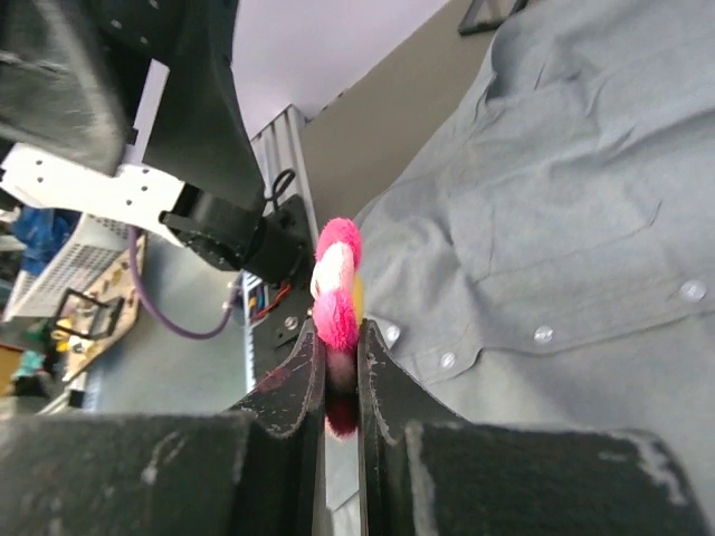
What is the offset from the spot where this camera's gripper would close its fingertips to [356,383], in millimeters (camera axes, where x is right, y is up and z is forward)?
(4, -8, -39)

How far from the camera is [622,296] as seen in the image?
10.93 inches

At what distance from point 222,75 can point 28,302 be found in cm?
84.4

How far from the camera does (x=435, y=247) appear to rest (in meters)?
0.369

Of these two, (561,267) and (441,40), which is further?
(441,40)

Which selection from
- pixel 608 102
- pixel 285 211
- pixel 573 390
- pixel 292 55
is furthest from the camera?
pixel 292 55

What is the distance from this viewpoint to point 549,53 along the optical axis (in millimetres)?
369

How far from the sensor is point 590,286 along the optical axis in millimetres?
292

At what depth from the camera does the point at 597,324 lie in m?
0.281

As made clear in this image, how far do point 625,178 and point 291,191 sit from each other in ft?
1.292

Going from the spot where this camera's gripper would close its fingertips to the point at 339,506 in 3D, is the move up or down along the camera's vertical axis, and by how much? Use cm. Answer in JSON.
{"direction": "down", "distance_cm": 16.0}

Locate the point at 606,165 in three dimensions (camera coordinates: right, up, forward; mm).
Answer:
(182, 77, 317)

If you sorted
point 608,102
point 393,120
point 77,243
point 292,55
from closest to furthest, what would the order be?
point 608,102 → point 393,120 → point 292,55 → point 77,243

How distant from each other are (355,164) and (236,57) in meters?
0.263

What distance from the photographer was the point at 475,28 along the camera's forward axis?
1.561 feet

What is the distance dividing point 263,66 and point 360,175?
0.873ft

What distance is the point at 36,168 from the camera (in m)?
0.419

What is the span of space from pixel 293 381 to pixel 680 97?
1.162 feet

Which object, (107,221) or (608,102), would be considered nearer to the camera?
(608,102)

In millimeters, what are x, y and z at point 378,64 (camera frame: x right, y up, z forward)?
(28, 278, 585)

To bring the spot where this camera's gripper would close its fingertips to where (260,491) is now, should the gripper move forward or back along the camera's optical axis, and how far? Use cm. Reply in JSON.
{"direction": "back", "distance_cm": 11.6}

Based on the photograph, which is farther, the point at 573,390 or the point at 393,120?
the point at 393,120

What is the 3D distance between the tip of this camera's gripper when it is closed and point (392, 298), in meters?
0.235

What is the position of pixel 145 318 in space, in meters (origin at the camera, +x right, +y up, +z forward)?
(-0.334, -0.075, 0.688)

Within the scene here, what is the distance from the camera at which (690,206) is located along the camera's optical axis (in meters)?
0.276

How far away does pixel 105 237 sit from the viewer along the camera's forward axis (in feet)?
2.553

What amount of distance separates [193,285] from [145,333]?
0.116 m
